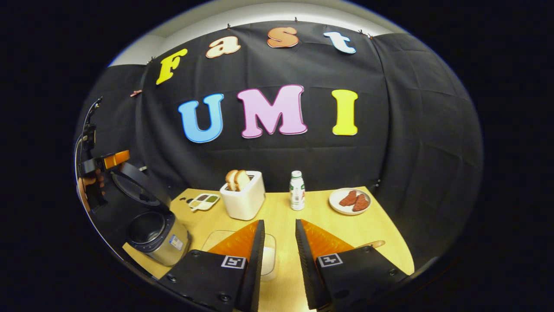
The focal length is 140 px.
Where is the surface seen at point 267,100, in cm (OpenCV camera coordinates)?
(-6.5, -37.4, 70.4)

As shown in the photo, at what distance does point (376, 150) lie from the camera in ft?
2.584

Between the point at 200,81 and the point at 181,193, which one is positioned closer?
the point at 200,81

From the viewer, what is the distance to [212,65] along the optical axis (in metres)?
0.595

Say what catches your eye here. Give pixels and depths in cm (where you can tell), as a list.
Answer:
- white toaster (244, 197): 50.6 cm
- compartment tray (204, 201): 64.4 cm
- small bottle (297, 190): 56.6 cm
- rice cooker (158, 237)

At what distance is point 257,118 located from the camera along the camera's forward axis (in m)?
0.743

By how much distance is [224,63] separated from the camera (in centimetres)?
60.0

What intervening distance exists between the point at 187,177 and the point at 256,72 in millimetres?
875

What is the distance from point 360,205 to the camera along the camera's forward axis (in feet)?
1.706

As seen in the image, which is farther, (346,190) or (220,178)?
(220,178)

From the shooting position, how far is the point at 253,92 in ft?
2.245

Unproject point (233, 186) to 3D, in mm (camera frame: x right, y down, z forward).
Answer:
(-183, 118, 529)

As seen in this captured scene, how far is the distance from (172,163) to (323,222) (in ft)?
3.271

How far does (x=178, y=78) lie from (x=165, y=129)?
1.371ft

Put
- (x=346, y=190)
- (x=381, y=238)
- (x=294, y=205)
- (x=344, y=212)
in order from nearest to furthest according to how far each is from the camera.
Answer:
(x=381, y=238)
(x=344, y=212)
(x=294, y=205)
(x=346, y=190)

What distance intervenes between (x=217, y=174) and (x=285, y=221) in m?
0.538

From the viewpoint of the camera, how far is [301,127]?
752 millimetres

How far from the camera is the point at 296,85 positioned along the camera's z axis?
673 millimetres
